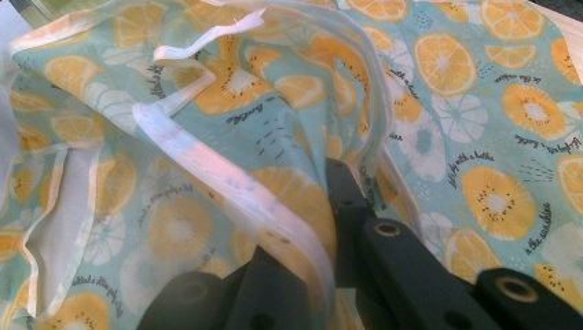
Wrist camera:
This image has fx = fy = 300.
The spot at (321,244) is at a depth of 7.2 centimeters.
The straight-line distance between the spot at (479,178) and the spot at (400,106) is 6.7 centimeters.
The distance from the camera to the spot at (330,66) is 16.4 centimeters.
